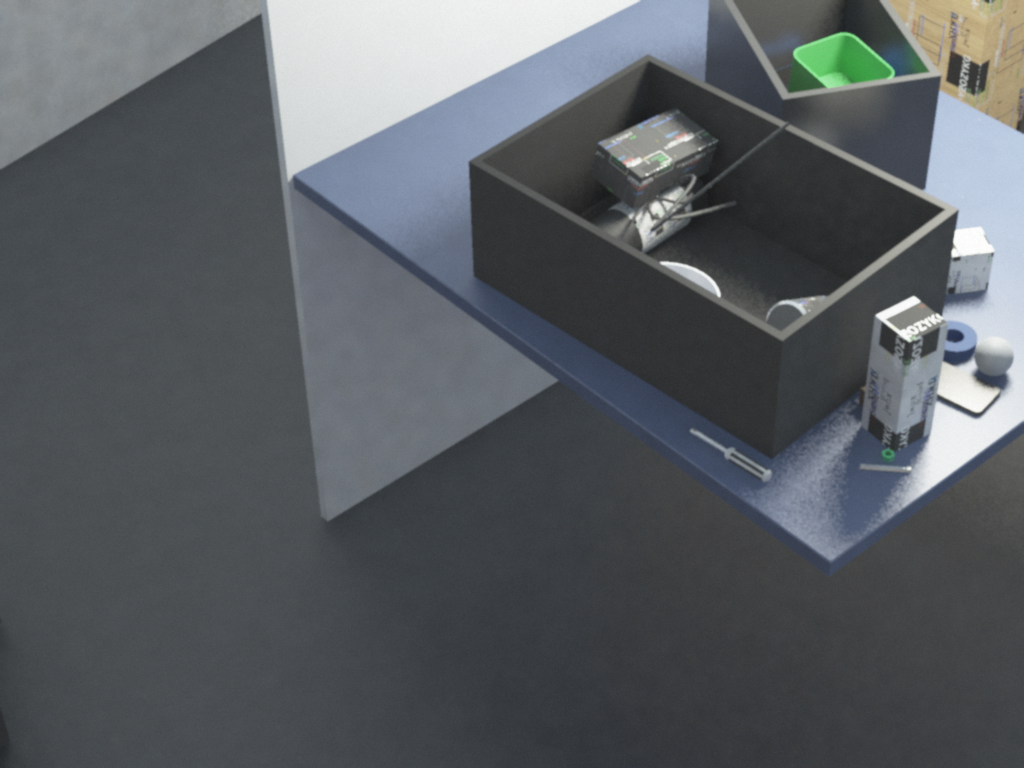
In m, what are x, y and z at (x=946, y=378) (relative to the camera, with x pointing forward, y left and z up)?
(2.976, -0.634, 0.008)

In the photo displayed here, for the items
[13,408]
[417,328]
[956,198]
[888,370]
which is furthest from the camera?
[13,408]

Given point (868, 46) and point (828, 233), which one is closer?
point (828, 233)

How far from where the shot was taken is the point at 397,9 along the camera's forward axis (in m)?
3.373

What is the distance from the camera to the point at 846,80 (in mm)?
3402

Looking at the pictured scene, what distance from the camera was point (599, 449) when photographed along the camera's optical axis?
13.370 feet

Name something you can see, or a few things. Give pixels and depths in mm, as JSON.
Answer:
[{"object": "box", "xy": [653, 157], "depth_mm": 3132}]

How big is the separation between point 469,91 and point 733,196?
57.8 cm

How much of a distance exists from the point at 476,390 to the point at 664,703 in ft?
2.613

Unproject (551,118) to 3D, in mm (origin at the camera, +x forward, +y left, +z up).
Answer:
(3122, -60, 407)

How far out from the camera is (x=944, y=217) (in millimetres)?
2916

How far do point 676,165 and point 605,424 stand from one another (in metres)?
1.071

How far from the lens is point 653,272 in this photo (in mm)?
2852

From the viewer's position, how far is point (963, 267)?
10.170 feet

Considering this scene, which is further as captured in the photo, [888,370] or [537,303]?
[537,303]

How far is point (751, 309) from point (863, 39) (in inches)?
24.86

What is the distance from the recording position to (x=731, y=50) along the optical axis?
11.068ft

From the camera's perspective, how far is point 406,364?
12.673ft
